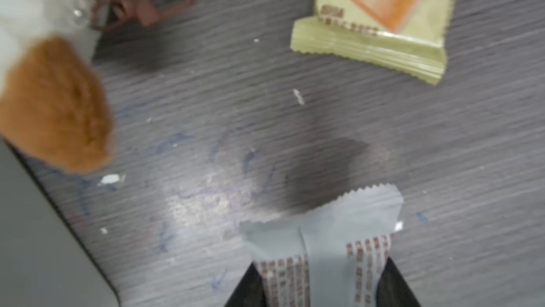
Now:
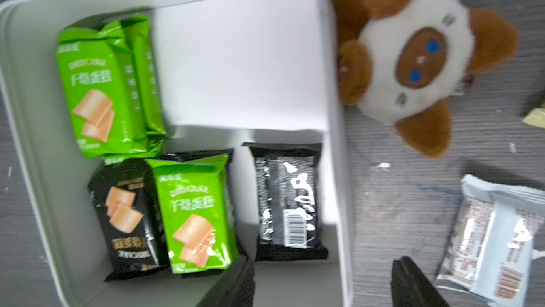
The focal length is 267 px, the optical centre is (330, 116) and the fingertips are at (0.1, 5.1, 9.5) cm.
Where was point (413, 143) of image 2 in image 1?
[42, 153]
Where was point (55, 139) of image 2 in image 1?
out of view
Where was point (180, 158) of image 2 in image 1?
out of view
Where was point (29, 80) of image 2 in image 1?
out of view
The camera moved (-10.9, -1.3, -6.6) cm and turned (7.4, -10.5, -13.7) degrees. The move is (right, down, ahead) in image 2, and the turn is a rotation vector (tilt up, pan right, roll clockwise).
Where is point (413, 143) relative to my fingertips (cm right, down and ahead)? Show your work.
Match in image 1: (42, 153)
Lens distortion: small
Corrected for the turn = (42, 153) rotated by (-7.4, 10.5, 13.7) degrees = (125, 125)
Shift in x = 125 - 413 = -288 px
Pixels from centre = 125 - 330 = -205 px
Depth = (focal length * move right - pixels from centre * move ahead) / shift = (267 * (-10.9) - (-205) * (-6.6)) / (-288) = (-2910.3 - 1353) / (-288) = -4263.3 / (-288) = 14.8 cm
Right of the camera = (x - centre x) * depth / focal length = (413 - 330) * 14.8 / 267 = 4.6 cm
Down from the camera = (y - centre y) * depth / focal length = (143 - 116) * 14.8 / 267 = 1.5 cm
Offset = (right, down, depth) - fingertips = (4.6, 1.5, 14.8) - (0.1, 5.1, 9.5) = (4.5, -3.6, 5.3) cm
Between the fingers? no
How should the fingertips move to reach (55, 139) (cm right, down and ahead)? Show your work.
Match in image 1: out of view, so can't triangulate
Depth ~ 16.4 cm
Right of the camera ~ -17.0 cm
Down from the camera ~ 1.3 cm
Offset = (right, down, depth) - fingertips = (-17.0, 1.3, 16.4) - (0.1, 5.1, 9.5) = (-17.1, -3.8, 6.9) cm
Between the fingers? no
